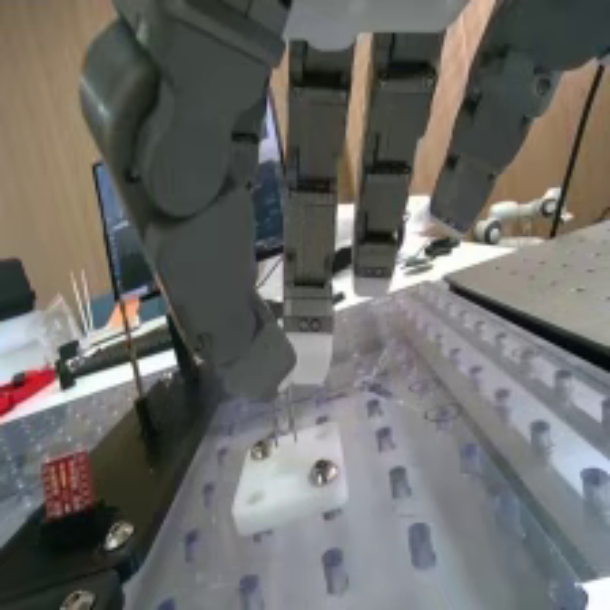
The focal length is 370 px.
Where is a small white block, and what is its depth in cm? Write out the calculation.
Pixel: (290, 494)
Edges: (235, 494), (342, 464)
Size in pixels = sqrt((342 - 235)^2 + (494 - 464)^2) = 111 px
Real size: about 3.9 cm
Distance = focal length * real size / size in pixels = 370 * 3.9 / 111 = 13.0 cm
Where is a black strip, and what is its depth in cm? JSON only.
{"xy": [153, 494], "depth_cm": 14.8}
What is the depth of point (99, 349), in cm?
101.7
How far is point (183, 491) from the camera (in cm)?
15.8
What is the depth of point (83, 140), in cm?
262.3
